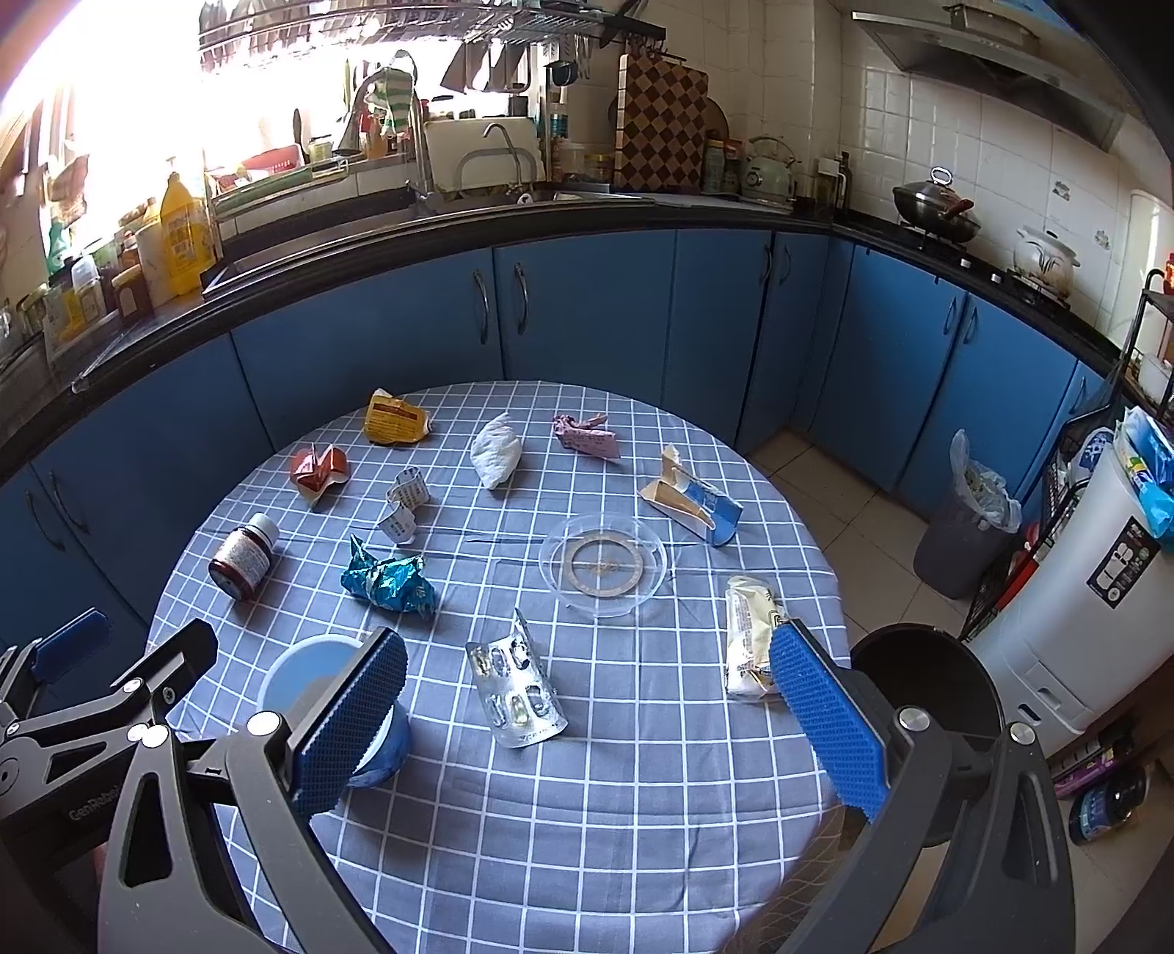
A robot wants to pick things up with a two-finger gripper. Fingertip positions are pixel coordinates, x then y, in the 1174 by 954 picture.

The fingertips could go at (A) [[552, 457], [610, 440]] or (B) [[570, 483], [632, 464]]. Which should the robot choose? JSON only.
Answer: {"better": "A", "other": "slips"}

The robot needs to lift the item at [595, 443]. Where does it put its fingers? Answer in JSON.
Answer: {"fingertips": [[577, 458], [617, 424]]}

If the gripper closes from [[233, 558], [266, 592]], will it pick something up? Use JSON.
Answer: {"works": true}

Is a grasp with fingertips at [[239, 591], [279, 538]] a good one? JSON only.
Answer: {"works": false, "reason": "too_narrow"}

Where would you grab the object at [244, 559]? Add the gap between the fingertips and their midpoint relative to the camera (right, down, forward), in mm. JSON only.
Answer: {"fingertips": [[230, 604], [287, 527]], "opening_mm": 88, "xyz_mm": [-269, 55, 296]}

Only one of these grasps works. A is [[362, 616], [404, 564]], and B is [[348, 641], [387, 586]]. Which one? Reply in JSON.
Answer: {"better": "A", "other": "finger_hits_object"}

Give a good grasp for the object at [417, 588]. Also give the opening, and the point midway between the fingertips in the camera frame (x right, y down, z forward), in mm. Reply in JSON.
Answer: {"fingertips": [[335, 584], [444, 578]], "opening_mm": 87, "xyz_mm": [-144, 61, 299]}

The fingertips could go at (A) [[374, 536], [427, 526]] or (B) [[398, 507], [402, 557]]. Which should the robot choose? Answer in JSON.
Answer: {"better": "A", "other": "blocked"}

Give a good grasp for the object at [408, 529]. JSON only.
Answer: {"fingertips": [[385, 550], [418, 513]]}

